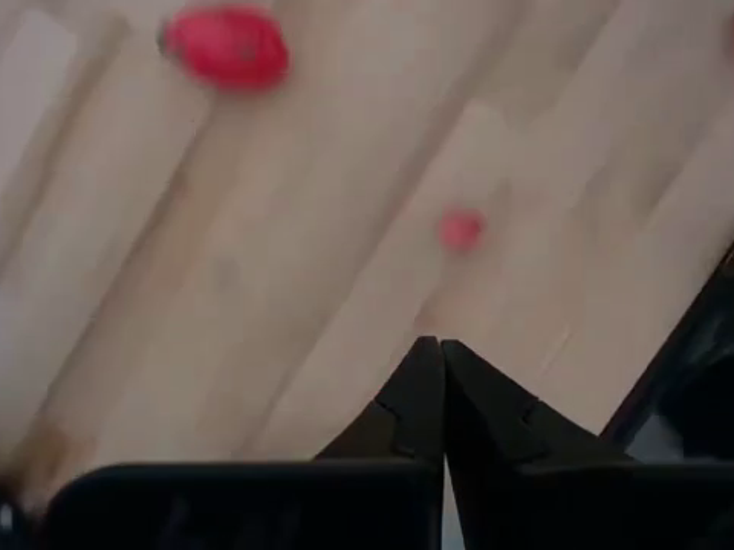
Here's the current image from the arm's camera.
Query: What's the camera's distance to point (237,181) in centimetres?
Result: In this image, the depth of point (237,181) is roughly 33 cm.
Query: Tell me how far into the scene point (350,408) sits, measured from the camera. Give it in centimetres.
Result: Looking through the camera, point (350,408) is about 34 cm away.
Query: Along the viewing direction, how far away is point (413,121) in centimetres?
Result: The range from the camera to point (413,121) is 32 cm.
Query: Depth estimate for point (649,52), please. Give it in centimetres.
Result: Measured from the camera, point (649,52) is 31 cm away.
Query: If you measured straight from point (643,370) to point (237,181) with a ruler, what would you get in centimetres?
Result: The 3D distance between point (643,370) and point (237,181) comes to 30 cm.
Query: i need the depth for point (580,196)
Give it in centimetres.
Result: Measured from the camera, point (580,196) is 32 cm away.
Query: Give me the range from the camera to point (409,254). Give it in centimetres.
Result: Along the camera's viewing axis, point (409,254) is 33 cm out.
